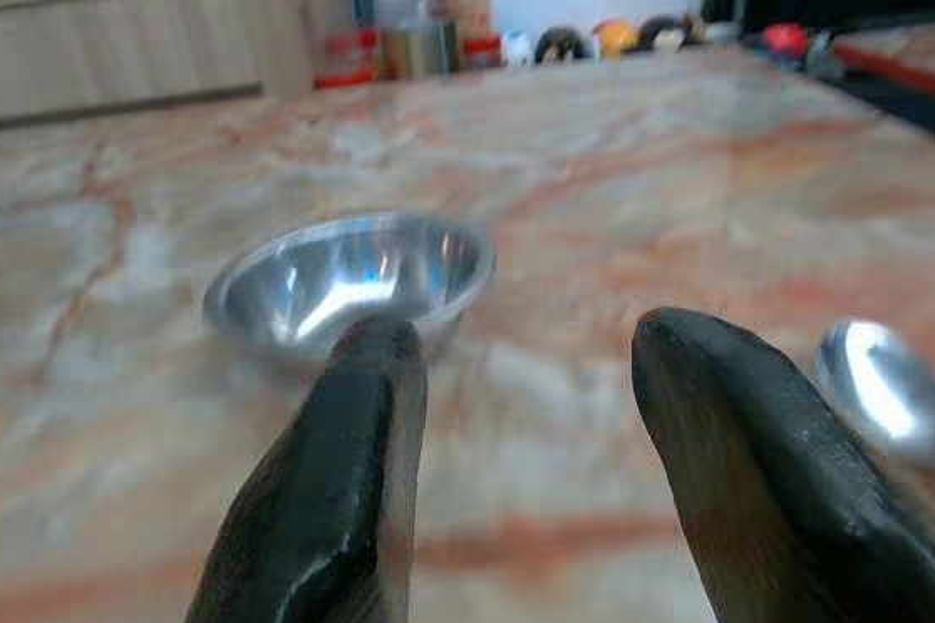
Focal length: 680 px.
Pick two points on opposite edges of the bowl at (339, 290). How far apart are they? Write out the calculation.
Real size ≈ 12.2 cm
Opposite edges: (206, 302), (489, 277)
Apparent size = √((489 − 206)² + (302 − 277)²) = 284 px
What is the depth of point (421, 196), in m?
0.495
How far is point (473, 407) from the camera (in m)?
0.269
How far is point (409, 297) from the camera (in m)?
0.334
